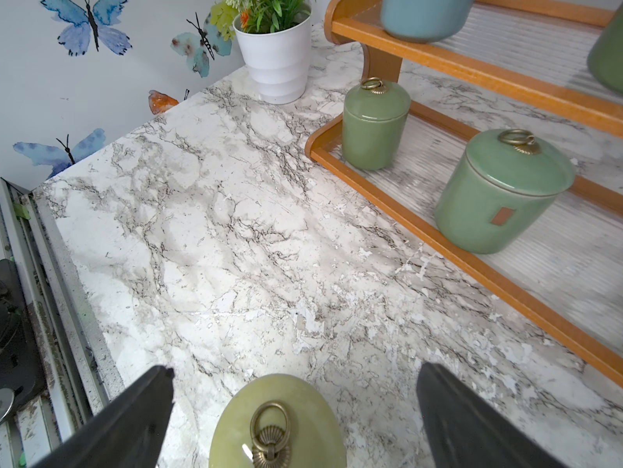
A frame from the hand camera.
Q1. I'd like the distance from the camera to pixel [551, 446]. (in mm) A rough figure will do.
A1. 218

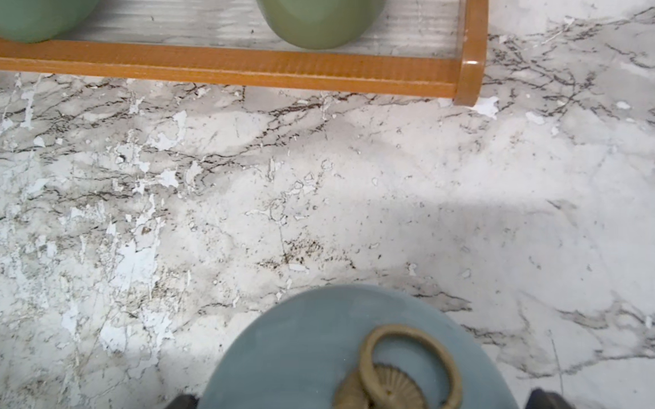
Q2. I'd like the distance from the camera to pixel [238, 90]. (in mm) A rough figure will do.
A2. 237

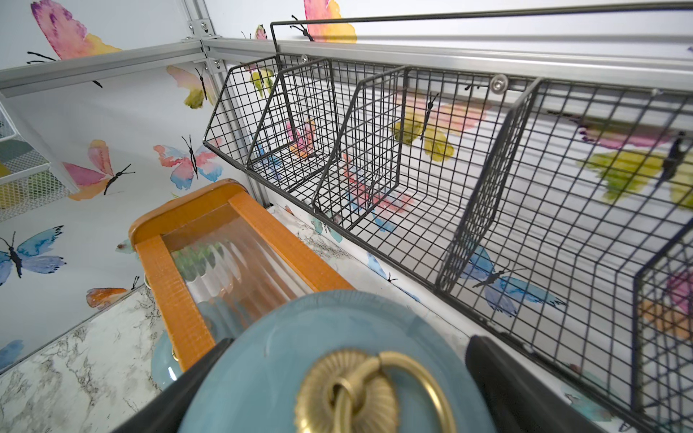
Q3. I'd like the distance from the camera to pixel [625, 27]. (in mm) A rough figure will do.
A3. 160

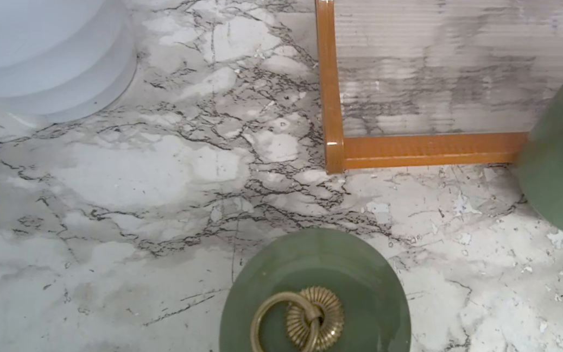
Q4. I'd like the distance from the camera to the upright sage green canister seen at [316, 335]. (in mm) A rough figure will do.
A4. 129

